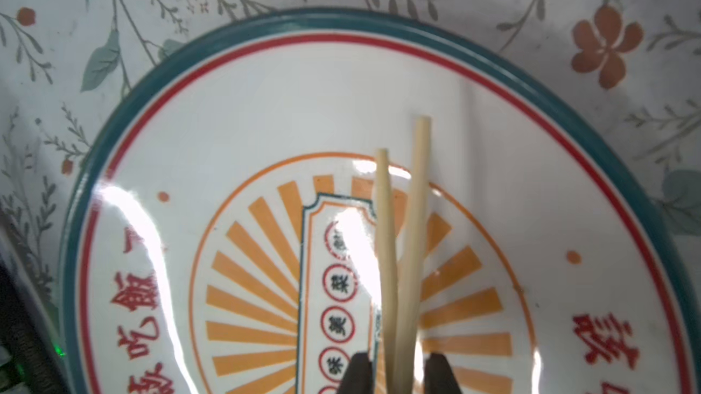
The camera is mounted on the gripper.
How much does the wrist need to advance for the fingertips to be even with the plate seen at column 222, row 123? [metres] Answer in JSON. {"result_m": 0.045}
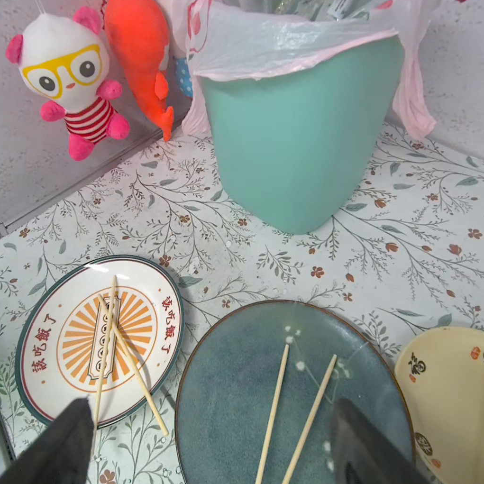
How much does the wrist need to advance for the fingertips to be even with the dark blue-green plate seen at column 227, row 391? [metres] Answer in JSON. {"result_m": 0.167}
